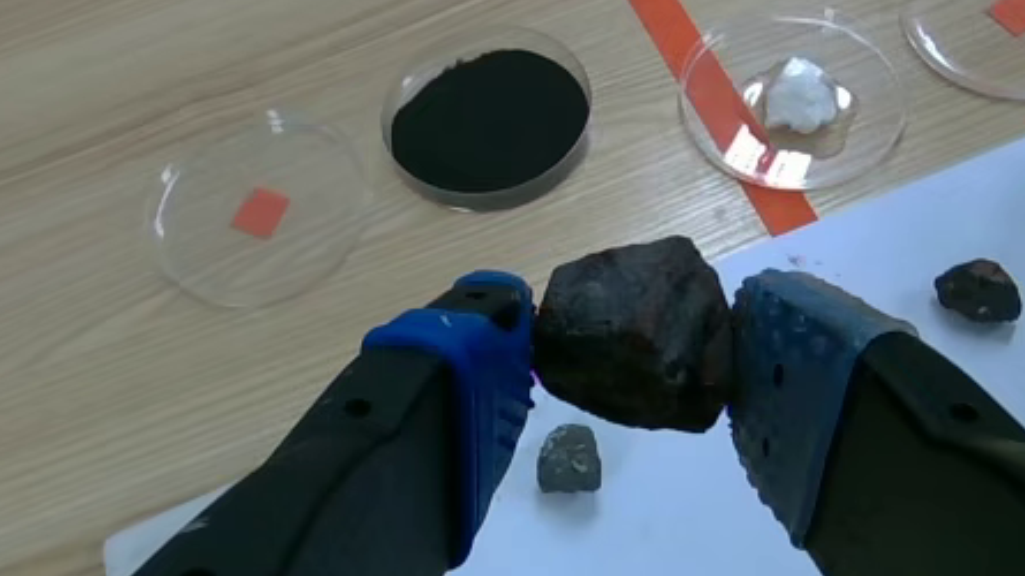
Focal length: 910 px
Between the dark stone seen at column 632, row 330 and the small grey stone seen at column 572, row 452, which one is actually bigger?
a) the dark stone
b) the small grey stone
a)
To get to the dark stone seen at column 632, row 330, what vertical direction in the photo does the small grey stone seen at column 572, row 452 need to move in?
a) up
b) down
a)
If the small grey stone seen at column 572, row 452 stays put, does the dark stone seen at column 632, row 330 need a nudge closer to the camera or farther from the camera to meet it?
a) closer
b) farther
b)
